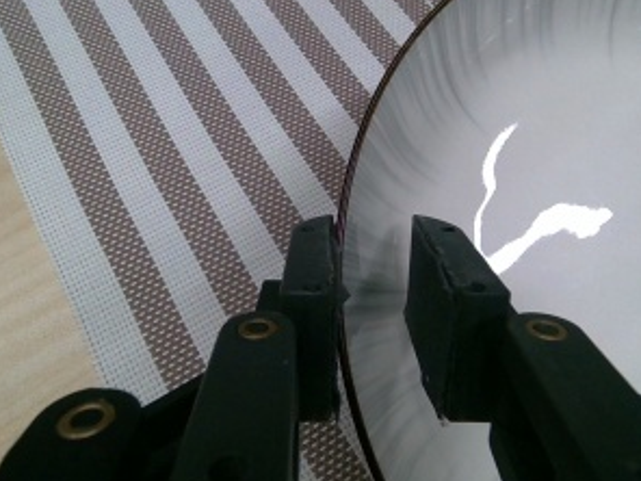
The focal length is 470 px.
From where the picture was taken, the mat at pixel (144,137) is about 6.2 in away.
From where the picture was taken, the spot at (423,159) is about 4.8 in away.
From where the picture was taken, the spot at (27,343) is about 5.2 in away.
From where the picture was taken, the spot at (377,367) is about 3.7 in away.
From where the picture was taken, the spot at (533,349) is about 2.6 in away.
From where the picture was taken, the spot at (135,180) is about 5.9 in away.
